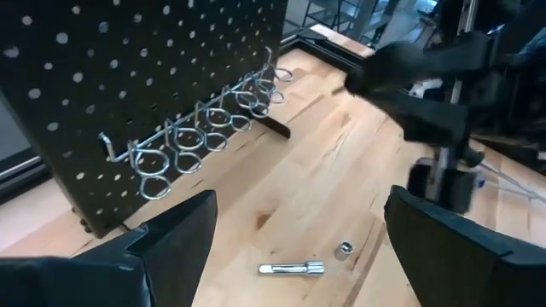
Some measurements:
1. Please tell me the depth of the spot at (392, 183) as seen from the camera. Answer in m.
0.427 metres
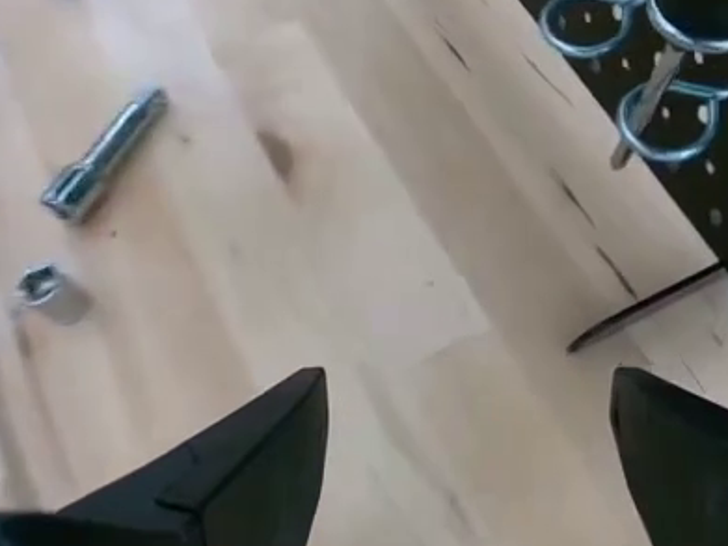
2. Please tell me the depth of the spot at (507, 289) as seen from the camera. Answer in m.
0.228 metres
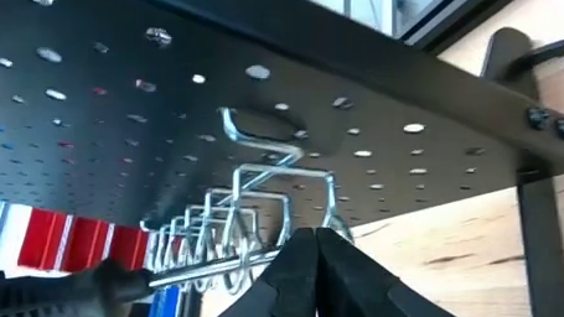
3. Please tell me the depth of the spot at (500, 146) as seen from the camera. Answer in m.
0.127 metres
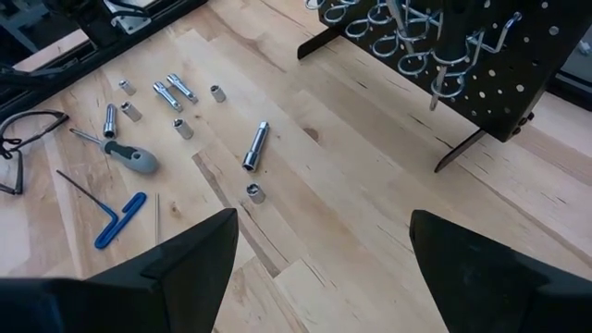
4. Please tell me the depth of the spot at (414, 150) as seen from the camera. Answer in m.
0.328 metres
